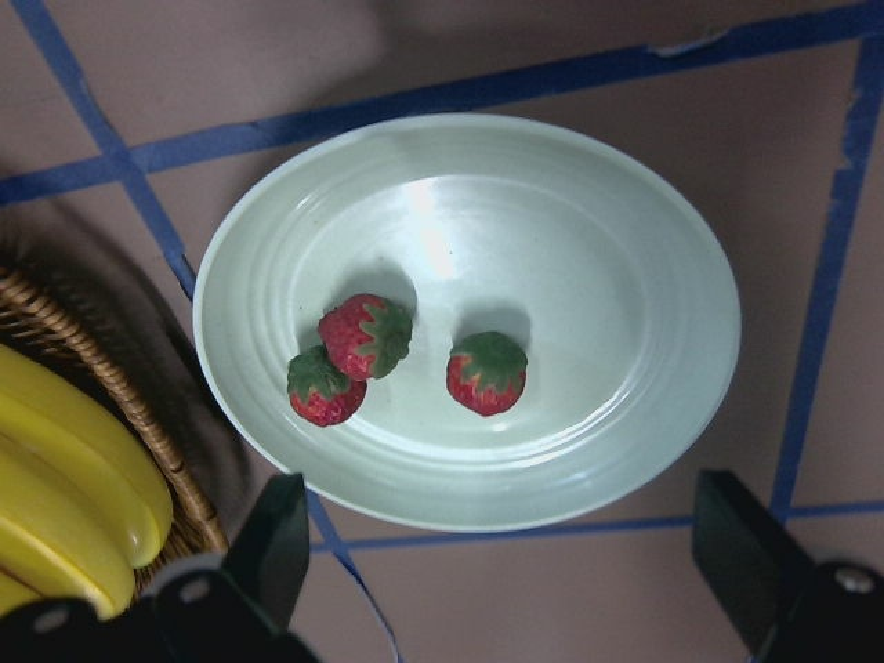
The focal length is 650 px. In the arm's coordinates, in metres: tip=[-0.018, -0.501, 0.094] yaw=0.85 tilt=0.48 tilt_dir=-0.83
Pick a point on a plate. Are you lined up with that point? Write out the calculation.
Plate: at (517, 227)
Where the gripper would land: (502, 272)
Offset right in the image ≈ 0.006 m
Offset up in the image ≈ 0.019 m
Image right, in the arm's axes = (cos(yaw), sin(yaw)) = (cos(0.85), sin(0.85)) = (0.660, 0.751)
Image up, in the arm's axes = (-sin(yaw), cos(yaw)) = (-0.751, 0.660)
Move = offset right × image right + offset up × image up = 0.006 × (0.660, 0.751) + 0.019 × (-0.751, 0.660) = (-0.010, 0.017) m
Goal = tip + move = (-0.018, -0.501) + (-0.010, 0.017) = (-0.028, -0.484) m
Length of the move = √((-0.010)² + 0.017²) = 0.01972 m
Lined up (within 0.02 m)? 0.01972 < 0.02, so yes
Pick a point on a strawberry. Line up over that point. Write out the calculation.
Strawberry: at (366, 332)
Where the gripper would land: (502, 272)
Offset right in the image ≈ -0.045 m
Offset up in the image ≈ -0.011 m
Image right, in the arm's axes = (cos(yaw), sin(yaw)) = (cos(0.85), sin(0.85)) = (0.660, 0.751)
Image up, in the arm's axes = (-sin(yaw), cos(yaw)) = (-0.751, 0.660)
Move = offset right × image right + offset up × image up = -0.045 × (0.660, 0.751) + (-0.011) × (-0.751, 0.660) = (-0.021, -0.041) m
Goal = tip + move = (-0.018, -0.501) + (-0.021, -0.041) = (-0.039, -0.542) m
Length of the move = √((-0.021)² + (-0.041)²) = 0.046 m
Already lined up (within 0.02 m)? 0.046 ≥ 0.02, so no
